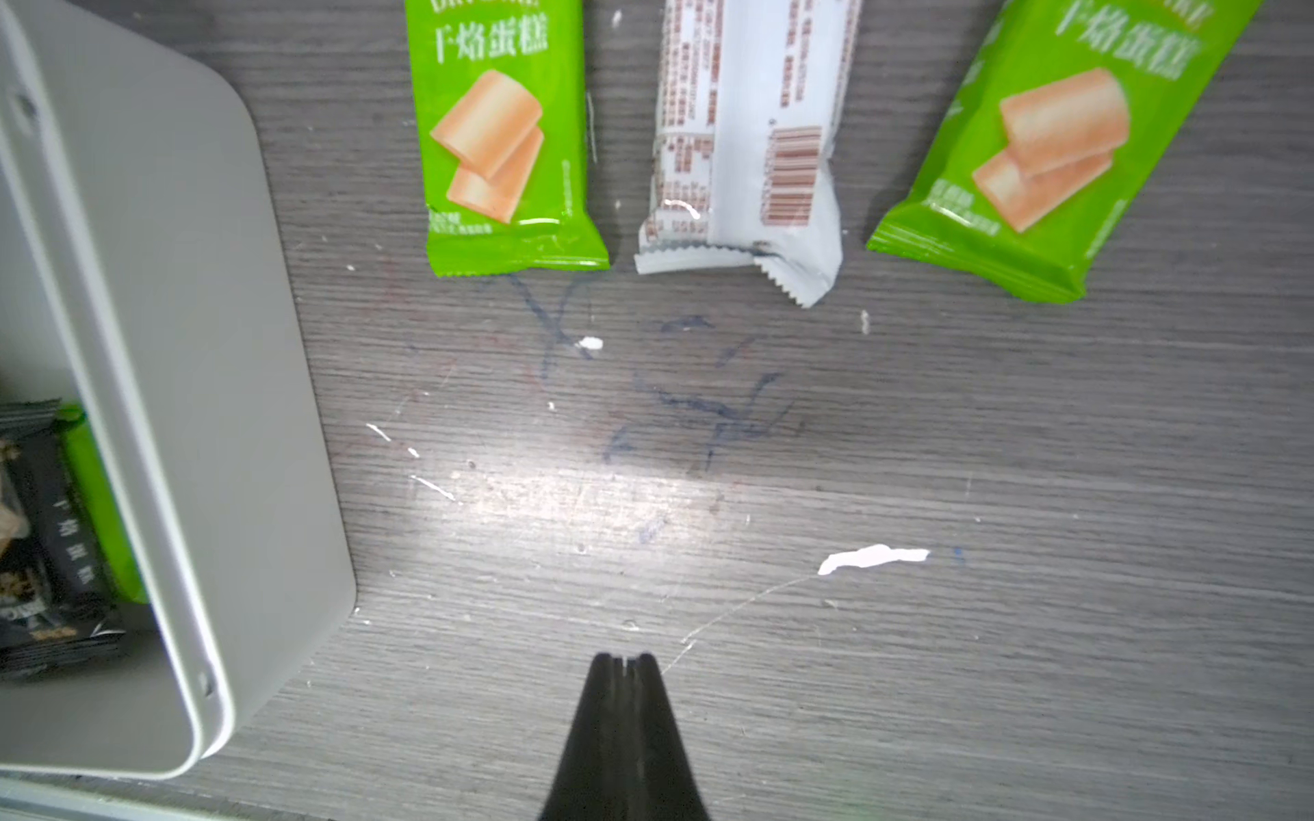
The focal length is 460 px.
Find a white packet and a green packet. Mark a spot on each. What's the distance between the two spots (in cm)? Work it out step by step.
White packet: pixel (755, 58), depth ~ 10.7 cm
Green packet: pixel (1088, 75), depth ~ 10.2 cm
Offset across the image ~ 7.3 cm
Depth offset = 10.7 - 10.2 = 0.5 cm
Distance = sqrt(offset across the image**2 + depth offset**2) = sqrt(7.3**2 + 0.5**2) = 7.3 cm
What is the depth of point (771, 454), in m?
0.145
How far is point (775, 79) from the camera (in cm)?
10.7
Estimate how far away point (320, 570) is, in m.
0.153
